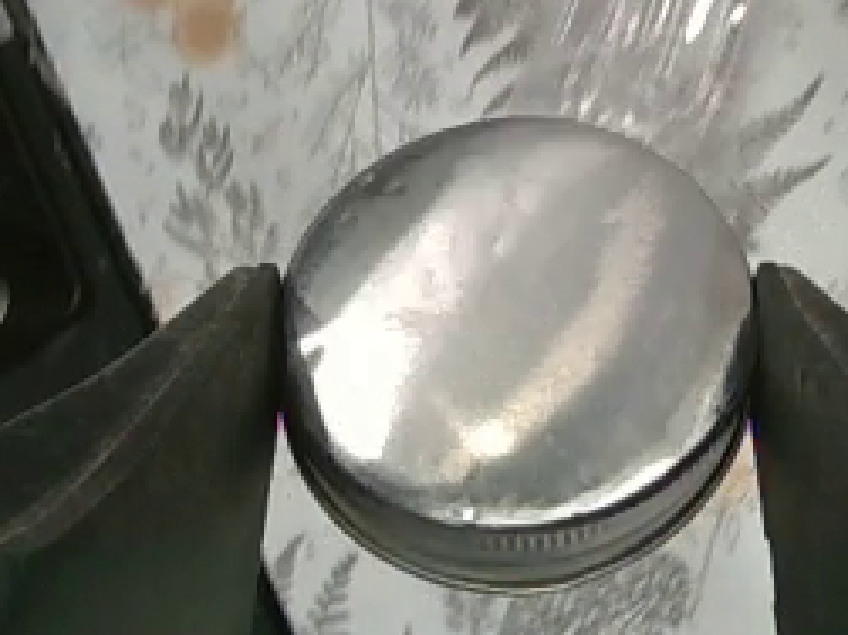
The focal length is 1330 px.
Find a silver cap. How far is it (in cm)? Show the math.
Location: (518, 298)
Endpoints: (518, 119), (518, 589)
Apparent size = 589 - 119 = 470 px
Real size ≈ 5.3 cm
Depth = focal length * real size / apparent size = 1330 * 5.3 / 470 = 15.0 cm
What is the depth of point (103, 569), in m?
0.08
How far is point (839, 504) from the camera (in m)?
0.10
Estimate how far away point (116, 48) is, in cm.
51.0
